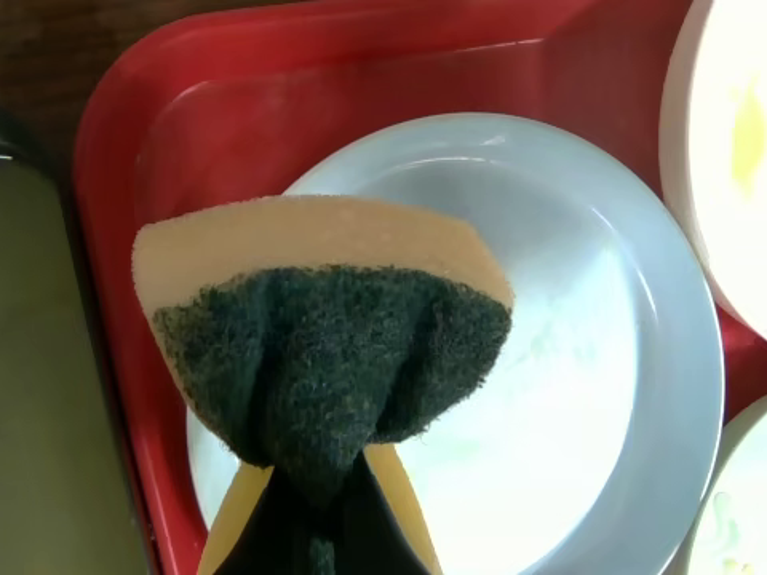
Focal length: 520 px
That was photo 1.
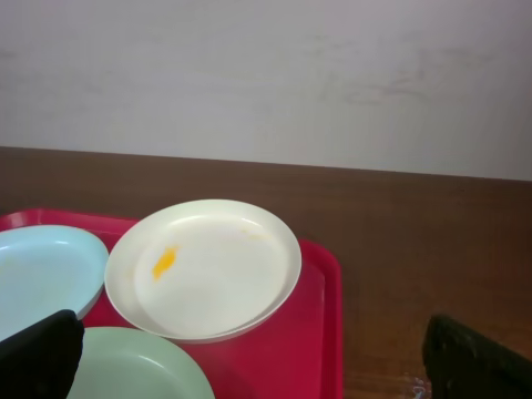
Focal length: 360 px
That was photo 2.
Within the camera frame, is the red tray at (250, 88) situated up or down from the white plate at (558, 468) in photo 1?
up
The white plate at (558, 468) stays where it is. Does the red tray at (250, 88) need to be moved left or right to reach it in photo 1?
right
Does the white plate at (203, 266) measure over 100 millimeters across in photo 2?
Yes
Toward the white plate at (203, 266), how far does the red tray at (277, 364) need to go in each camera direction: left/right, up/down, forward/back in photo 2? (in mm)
left: 69; up: 60; forward: 88
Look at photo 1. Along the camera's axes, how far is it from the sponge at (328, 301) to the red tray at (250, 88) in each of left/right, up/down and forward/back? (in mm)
left: 26; up: 67; forward: 101
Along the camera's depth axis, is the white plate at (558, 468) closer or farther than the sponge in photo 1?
farther
